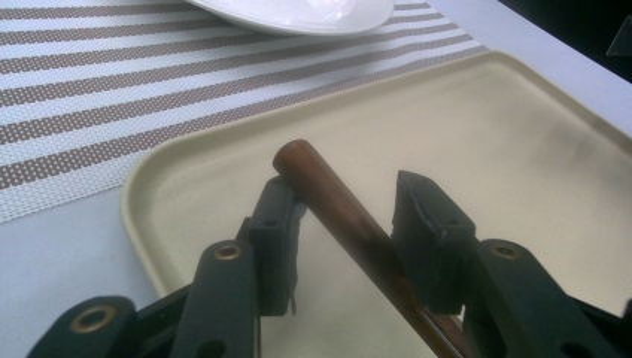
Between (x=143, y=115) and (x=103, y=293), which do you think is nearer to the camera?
(x=103, y=293)

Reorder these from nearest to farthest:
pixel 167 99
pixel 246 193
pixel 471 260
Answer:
pixel 471 260 < pixel 246 193 < pixel 167 99

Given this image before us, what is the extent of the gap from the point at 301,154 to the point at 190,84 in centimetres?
12.3

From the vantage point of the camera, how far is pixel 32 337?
95 mm

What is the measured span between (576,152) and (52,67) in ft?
1.185

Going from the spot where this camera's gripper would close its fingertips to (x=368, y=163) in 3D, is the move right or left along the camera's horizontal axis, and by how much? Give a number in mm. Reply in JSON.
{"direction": "right", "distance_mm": 20}

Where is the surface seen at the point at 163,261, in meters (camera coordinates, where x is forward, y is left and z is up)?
(0.115, 0.054, -0.030)

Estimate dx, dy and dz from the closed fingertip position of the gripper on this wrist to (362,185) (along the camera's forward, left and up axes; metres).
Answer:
(0.056, -0.015, 0.003)

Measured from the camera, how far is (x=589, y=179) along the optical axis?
242 millimetres

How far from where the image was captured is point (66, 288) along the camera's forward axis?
0.105m

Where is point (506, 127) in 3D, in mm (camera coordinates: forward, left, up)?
(253, -151, 40)

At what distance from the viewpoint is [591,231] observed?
20.4 cm

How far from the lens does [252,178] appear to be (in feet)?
0.494

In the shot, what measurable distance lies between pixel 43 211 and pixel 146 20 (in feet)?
0.471

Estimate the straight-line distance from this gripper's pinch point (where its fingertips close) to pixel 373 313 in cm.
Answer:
5.1

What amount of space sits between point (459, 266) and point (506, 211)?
0.146m

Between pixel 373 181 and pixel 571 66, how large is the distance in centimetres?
40.5

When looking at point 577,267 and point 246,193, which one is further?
point 577,267

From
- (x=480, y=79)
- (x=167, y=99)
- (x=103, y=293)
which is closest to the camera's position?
(x=103, y=293)

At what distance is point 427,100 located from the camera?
0.241m

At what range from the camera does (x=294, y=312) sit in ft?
0.391

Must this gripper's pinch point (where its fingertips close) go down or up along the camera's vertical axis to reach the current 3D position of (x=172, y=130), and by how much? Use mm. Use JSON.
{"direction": "up", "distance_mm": 30}

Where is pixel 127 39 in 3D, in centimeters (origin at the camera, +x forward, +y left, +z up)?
(18.8, 11.0, 8.1)

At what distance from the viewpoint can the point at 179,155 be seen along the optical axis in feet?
0.461

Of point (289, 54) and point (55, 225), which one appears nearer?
point (55, 225)

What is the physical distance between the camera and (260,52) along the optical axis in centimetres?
22.0

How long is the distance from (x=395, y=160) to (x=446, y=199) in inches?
4.29
